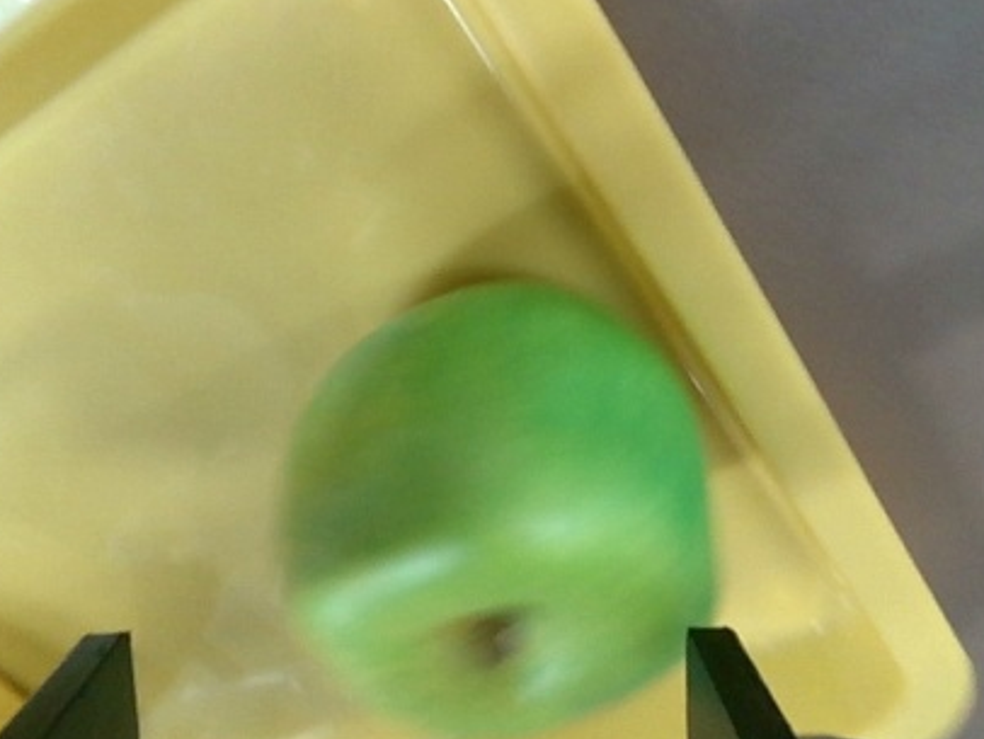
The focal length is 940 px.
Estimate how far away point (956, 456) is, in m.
0.219
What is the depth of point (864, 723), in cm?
23.8
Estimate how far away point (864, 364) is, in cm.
20.6
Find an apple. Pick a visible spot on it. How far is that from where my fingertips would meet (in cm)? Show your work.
Where the fingertips would meet: pixel (411, 648), depth ~ 16.4 cm
Apple: pixel (502, 558), depth ~ 15.8 cm
Ahead = object depth - fingertip depth = 15.8 - 16.4 = -0.6 cm
Right of the fingertips ~ 1.6 cm
Down from the fingertips ~ -1.7 cm
Straight-line distance = sqrt(ahead**2 + right**2 + down**2) = sqrt((-0.6)**2 + 1.6**2 + (-1.7)**2) = 2.4 cm
